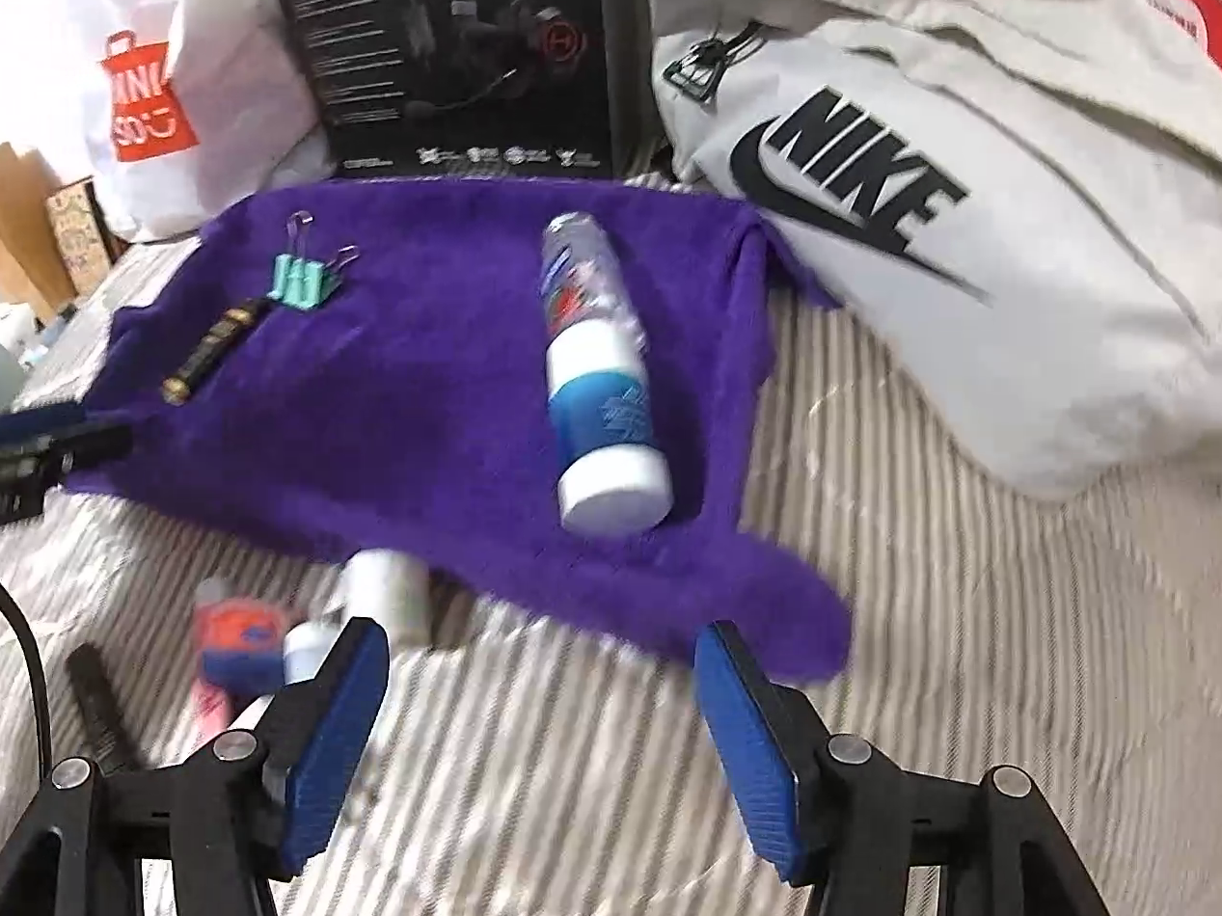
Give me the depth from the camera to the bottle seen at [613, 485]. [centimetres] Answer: Approx. 18.6 cm
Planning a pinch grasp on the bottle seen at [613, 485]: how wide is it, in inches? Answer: Approx. 1.4 in
